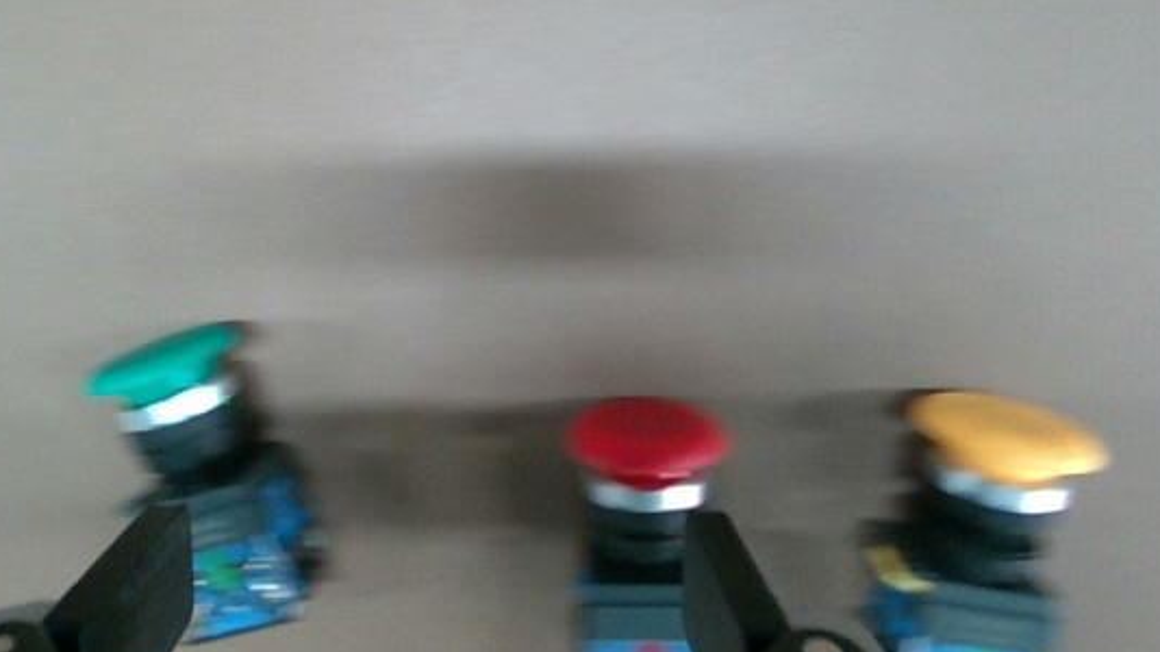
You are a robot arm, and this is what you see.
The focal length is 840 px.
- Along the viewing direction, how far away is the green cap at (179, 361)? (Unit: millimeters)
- Approximately 218 millimeters
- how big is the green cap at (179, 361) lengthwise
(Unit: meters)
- Approximately 0.041 meters
